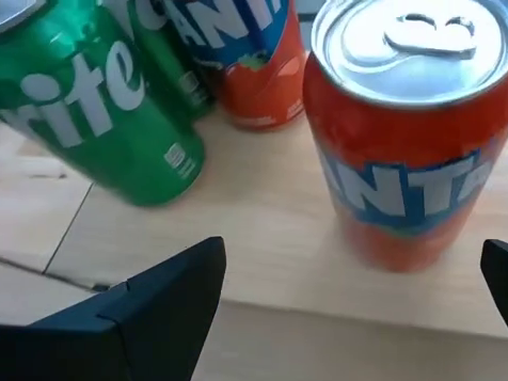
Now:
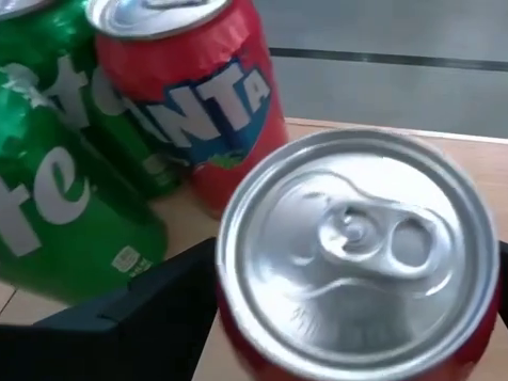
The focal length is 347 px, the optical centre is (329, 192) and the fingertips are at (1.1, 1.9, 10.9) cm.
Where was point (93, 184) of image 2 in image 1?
[146, 80]
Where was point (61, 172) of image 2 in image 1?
[123, 62]
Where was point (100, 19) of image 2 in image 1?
out of view
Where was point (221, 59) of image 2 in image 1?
out of view
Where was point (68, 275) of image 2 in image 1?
[133, 163]
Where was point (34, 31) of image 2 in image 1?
out of view
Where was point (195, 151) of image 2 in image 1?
[228, 51]
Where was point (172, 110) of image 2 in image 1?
[207, 6]
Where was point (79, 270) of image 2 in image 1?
[141, 159]
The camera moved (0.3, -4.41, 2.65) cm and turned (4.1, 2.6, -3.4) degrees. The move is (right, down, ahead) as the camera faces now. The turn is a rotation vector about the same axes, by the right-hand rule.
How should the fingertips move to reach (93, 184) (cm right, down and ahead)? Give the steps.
Match in image 1: (146, 80)
Lens distortion: small
Corrected for the turn = (146, 80) rotated by (-4.1, -2.6, 3.4) degrees = (136, 93)
Parallax in y = 93 - 184 = -91 px
Pixels from centre = 93 - 192 = -99 px
Depth = (focal length * move down - pixels from centre * move ahead) / parallax = (347 * (-4.41) - (-99) * 2.65) / (-91) = (-1530.27 - (-262.35)) / (-91) = -1267.92 / (-91) = 13.9 cm
Right of the camera ~ -9.6 cm
Down from the camera ~ -0.3 cm
Offset = (right, down, depth) - fingertips = (-9.6, -0.3, 13.9) - (1.1, 1.9, 10.9) = (-10.7, -2.2, 3.0) cm
Between the fingers? no
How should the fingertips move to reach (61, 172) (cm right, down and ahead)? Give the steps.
Match in image 1: (123, 62)
Lens distortion: small
Corrected for the turn = (123, 62) rotated by (-4.1, -2.6, 3.4) degrees = (114, 74)
Parallax in y = 74 - 172 = -98 px
Pixels from centre = 74 - 192 = -118 px
Depth = (focal length * move down - pixels from centre * move ahead) / parallax = (347 * (-4.41) - (-118) * 2.65) / (-98) = (-1530.27 - (-312.7)) / (-98) = -1217.57 / (-98) = 12.4 cm
Right of the camera = (x - centre x) * depth / focal length = (61 - 329) * 12.4 / 347 = -9.6 cm
Down from the camera = (y - centre y) * depth / focal length = (172 - 192) * 12.4 / 347 = -0.7 cm
Offset = (right, down, depth) - fingertips = (-9.6, -0.7, 12.4) - (1.1, 1.9, 10.9) = (-10.7, -2.6, 1.5) cm
Between the fingers? no
